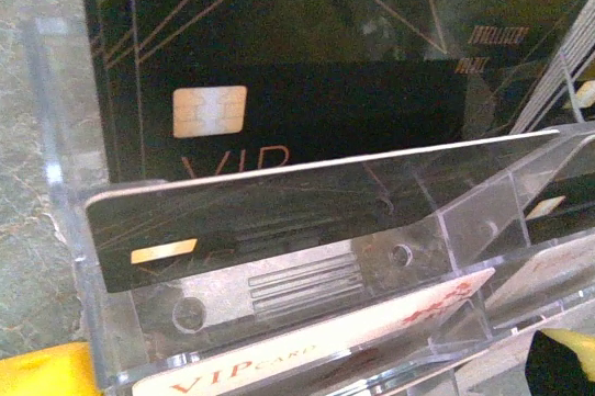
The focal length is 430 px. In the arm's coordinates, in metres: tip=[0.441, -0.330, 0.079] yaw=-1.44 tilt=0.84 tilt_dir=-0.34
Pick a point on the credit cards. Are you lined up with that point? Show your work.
Credit cards: at (292, 359)
Going straight down, the gripper lands at: (312, 352)
Offset right in the image ~ -0.001 m
Offset up in the image ~ -0.002 m
Image right, in the arm's axes = (cos(yaw), sin(yaw)) = (cos(-1.44), sin(-1.44)) = (0.130, -0.991)
Image up, in the arm's axes = (-sin(yaw), cos(yaw)) = (0.991, 0.130)
Move = offset right * image right + offset up * image up = -0.001 * (0.130, -0.991) + (-0.002) * (0.991, 0.130) = (-0.002, 0.001) m
Goal = tip + move = (0.441, -0.330) + (-0.002, 0.001) = (0.439, -0.329) m
Length of the move = sqrt((-0.002)**2 + 0.001**2) = 0.002 m
Lined up (within 0.02 m)? 0.002 < 0.02, so yes
